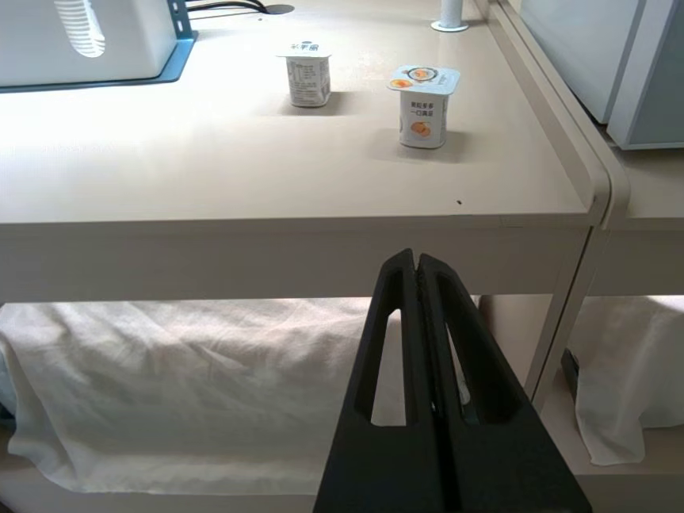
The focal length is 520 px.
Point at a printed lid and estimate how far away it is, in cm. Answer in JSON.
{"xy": [414, 78], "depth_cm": 49.5}
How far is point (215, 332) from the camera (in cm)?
77.0
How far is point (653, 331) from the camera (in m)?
0.730
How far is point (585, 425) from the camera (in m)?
0.836
